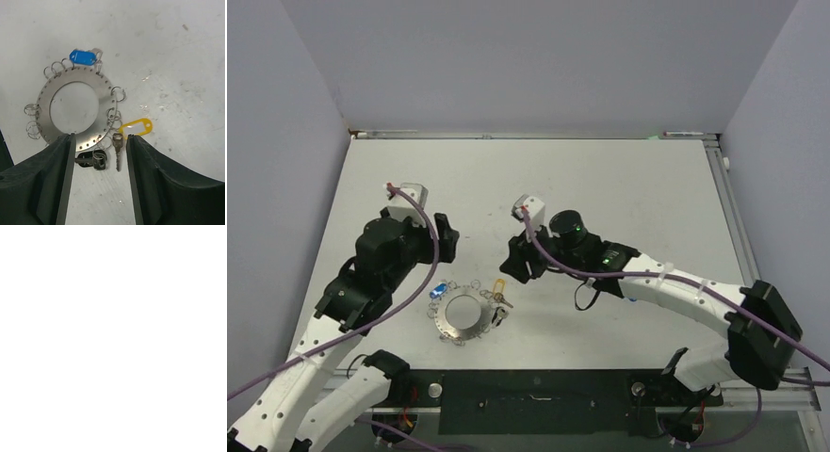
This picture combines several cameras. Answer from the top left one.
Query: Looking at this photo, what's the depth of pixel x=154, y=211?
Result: It's roughly 3.2 inches from the lens.
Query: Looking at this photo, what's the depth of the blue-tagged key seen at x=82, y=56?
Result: It's roughly 14.1 inches from the lens.
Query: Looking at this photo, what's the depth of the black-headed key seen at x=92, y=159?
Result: It's roughly 12.3 inches from the lens.
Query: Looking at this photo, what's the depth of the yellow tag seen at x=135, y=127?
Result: It's roughly 12.3 inches from the lens.
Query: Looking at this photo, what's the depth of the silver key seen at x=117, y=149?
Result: It's roughly 12.3 inches from the lens.
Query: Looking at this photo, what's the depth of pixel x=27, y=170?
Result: It's roughly 3.2 inches from the lens.
